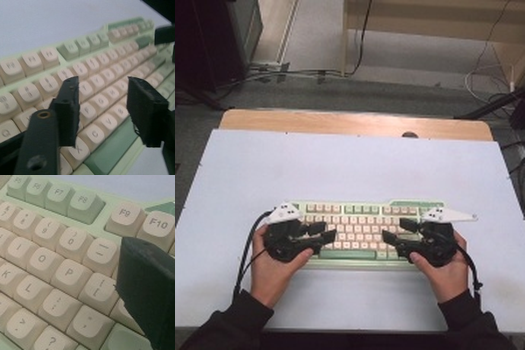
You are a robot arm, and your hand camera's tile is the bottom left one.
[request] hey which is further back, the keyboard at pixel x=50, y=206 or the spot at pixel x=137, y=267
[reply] the keyboard at pixel x=50, y=206
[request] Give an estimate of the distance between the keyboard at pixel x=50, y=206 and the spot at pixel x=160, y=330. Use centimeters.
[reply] 11.5cm
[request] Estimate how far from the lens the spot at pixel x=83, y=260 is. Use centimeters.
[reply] 14.5cm
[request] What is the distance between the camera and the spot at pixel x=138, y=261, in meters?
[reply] 0.090m
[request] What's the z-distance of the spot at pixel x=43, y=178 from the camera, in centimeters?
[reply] 17.5cm
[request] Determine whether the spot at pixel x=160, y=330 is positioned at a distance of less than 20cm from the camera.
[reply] yep
